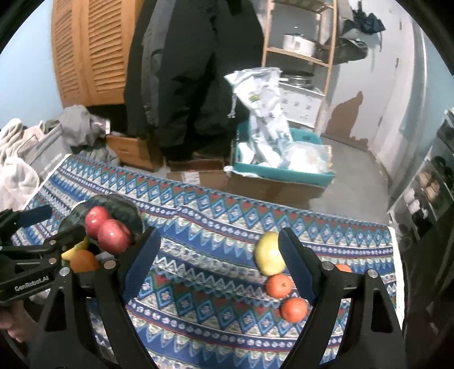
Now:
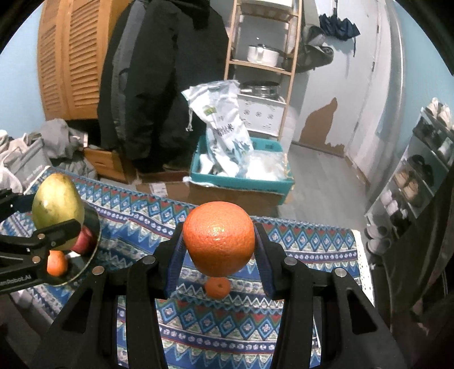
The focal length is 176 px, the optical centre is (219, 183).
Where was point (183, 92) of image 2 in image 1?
[226, 77]
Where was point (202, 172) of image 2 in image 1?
[244, 161]
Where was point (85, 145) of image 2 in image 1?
[107, 132]
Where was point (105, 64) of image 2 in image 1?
[133, 46]
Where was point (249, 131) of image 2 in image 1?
[287, 121]
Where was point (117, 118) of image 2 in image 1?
[147, 102]
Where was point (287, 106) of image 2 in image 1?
[324, 97]
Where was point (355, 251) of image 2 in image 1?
[391, 248]
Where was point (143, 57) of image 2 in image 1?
[179, 38]
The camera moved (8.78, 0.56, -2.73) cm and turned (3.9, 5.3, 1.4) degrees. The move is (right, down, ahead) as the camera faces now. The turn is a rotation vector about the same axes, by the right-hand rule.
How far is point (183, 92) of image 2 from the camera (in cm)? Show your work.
Same point in image 1: (226, 77)
Lens distortion: too large to triangulate
Depth ≈ 50.5 cm
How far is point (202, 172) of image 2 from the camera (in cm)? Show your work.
Same point in image 1: (244, 161)
Lens distortion: small
Without the rotation = (244, 161) rotated by (-3.9, -5.3, -1.4) degrees = (227, 173)
Shift in x = 227 - 202 = 25 px
Pixels from centre = 227 - 219 = 8 px
Depth = (focal length · move right - pixels from centre · move ahead) / shift = (176 · 8.78 - 8 · (-2.73)) / 25 = (1545.28 - (-21.84)) / 25 = 1567.12 / 25 = 62.7 cm
